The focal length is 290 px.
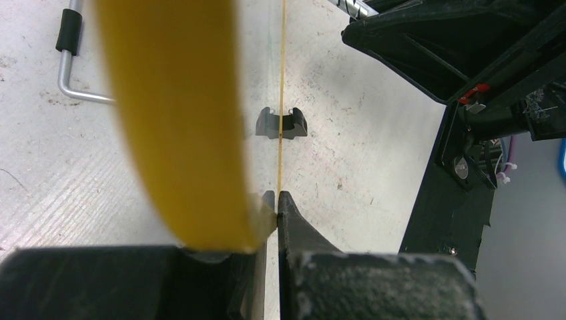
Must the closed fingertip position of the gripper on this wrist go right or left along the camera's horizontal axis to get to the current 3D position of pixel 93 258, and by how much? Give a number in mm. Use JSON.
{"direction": "left", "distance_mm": 17}

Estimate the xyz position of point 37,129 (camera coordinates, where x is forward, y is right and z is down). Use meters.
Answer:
(0.165, -0.142, -0.020)

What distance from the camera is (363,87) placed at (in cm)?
30.7

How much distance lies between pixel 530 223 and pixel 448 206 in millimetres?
214

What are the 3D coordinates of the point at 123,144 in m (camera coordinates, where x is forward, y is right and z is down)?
(0.187, -0.103, -0.013)

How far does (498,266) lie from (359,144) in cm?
27.4

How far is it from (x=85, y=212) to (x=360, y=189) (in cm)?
22.3

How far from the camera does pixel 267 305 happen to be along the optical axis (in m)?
0.213

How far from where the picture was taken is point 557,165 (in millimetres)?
528

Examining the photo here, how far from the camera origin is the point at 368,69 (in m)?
0.316

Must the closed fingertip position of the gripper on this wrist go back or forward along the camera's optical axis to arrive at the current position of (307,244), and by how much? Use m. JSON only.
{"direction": "back", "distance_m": 0.070}

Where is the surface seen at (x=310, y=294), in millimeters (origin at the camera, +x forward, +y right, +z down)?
(31, 3, 14)

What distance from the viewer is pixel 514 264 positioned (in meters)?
0.397

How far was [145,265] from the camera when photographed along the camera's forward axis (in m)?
0.033

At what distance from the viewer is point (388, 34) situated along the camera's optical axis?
0.557 ft

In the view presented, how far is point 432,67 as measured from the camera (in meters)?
0.174

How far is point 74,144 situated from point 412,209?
1.016 feet

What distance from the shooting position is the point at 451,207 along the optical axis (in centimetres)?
34.7

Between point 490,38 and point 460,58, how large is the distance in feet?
0.056

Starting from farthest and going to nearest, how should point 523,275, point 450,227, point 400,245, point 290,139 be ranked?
point 523,275, point 450,227, point 400,245, point 290,139

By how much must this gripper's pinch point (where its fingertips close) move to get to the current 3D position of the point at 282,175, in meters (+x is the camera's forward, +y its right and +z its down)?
(0.091, 0.006, -0.007)

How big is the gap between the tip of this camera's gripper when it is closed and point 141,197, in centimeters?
9.3

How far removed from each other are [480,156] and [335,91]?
0.815 feet

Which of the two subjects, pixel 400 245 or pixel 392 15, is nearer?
pixel 392 15

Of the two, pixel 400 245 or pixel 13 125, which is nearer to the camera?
pixel 13 125

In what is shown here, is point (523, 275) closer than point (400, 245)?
No

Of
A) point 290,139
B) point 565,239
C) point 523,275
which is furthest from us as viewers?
point 565,239
